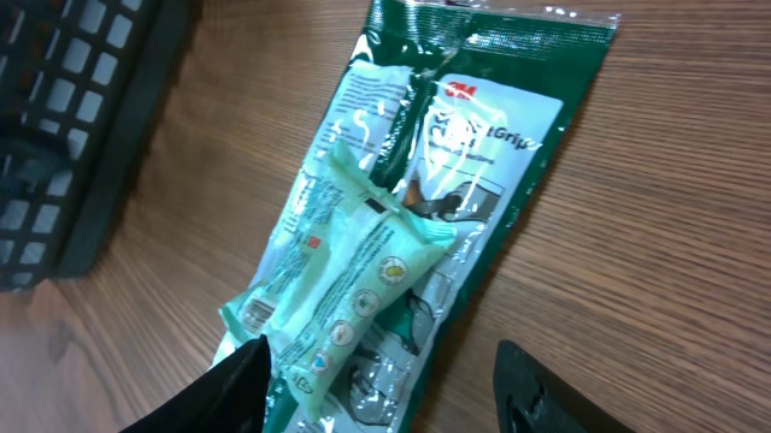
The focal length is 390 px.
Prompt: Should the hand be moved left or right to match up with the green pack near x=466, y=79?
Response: right

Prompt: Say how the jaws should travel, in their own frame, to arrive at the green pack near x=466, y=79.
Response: 0.042 m to the right, 0.052 m up, 0.134 m forward

